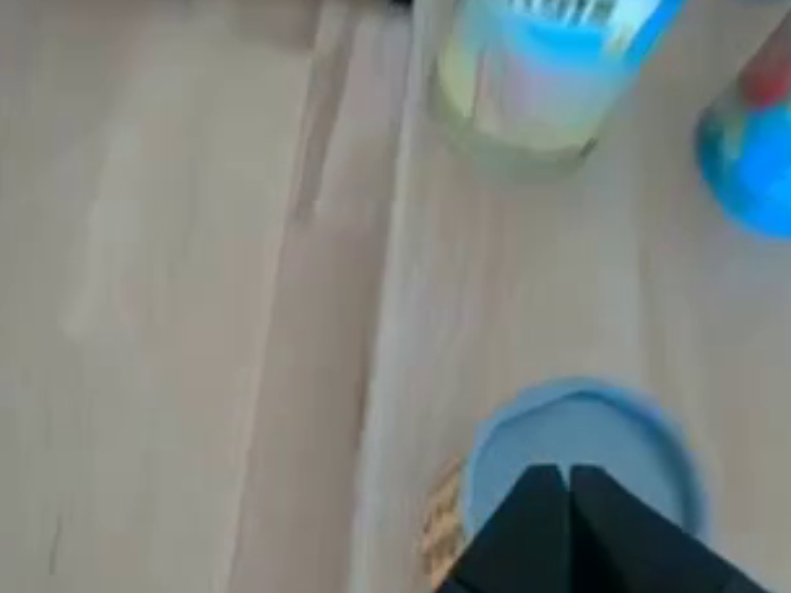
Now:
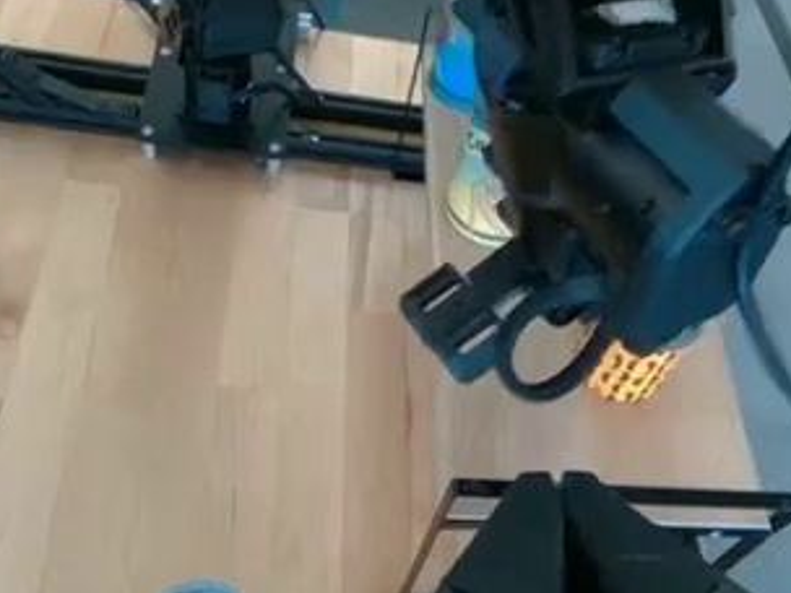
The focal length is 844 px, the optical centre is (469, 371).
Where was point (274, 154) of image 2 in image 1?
out of view
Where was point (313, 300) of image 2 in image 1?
[236, 197]
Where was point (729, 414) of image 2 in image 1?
out of view
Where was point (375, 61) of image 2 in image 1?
out of view
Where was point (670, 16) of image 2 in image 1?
moved
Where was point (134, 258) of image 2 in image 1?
out of view
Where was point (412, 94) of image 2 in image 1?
out of view
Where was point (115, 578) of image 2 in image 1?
out of view
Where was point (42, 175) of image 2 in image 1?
out of view
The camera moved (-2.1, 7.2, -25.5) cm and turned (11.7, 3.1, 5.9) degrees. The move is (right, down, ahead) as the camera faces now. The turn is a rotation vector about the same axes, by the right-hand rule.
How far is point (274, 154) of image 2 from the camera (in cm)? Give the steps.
In image 1: out of view, so can't triangulate
Depth: about 74.6 cm
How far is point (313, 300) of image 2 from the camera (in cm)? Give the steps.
In image 1: (236, 197)
Lens distortion: small
Without the rotation = (236, 197) rotated by (-11.7, -3.1, -5.9) degrees = (183, 397)
Shift in x = 183 - 313 = -130 px
Pixels from centre = 183 - 469 = -286 px
Depth = (focal length * move right - pixels from centre * move ahead) / shift = (844 * (-2.1) - (-286) * (-25.5)) / (-130) = (-1772.4 - 7293) / (-130) = -9065.4 / (-130) = 69.7 cm
